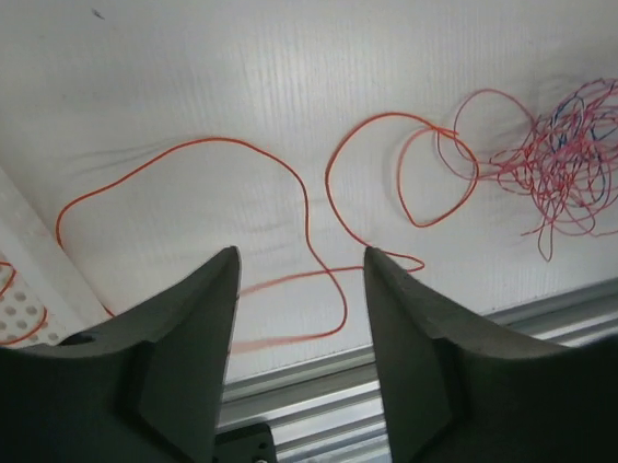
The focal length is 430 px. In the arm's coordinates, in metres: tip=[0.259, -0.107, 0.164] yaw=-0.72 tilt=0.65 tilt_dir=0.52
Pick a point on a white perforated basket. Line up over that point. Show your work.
White perforated basket: pixel (23, 323)
Going straight down, the gripper lands at: (237, 178)
Error right in the picture ~ -0.146 m
Error up in the picture ~ -0.092 m
Picture right, in the arm's axes = (cos(yaw), sin(yaw)) = (cos(-0.72), sin(-0.72)) = (0.752, -0.659)
Picture up, in the arm's axes = (-sin(yaw), cos(yaw)) = (0.659, 0.752)
Move = error right * picture right + error up * picture up = -0.146 * (0.752, -0.659) + (-0.092) * (0.659, 0.752) = (-0.170, 0.027) m
New position = tip + move = (0.259, -0.107) + (-0.170, 0.027) = (0.089, -0.080) m
Distance to move = sqrt((-0.170)**2 + 0.027**2) = 0.172 m
Lined up before the move (within 0.02 m)? 0.172 >= 0.02, so no
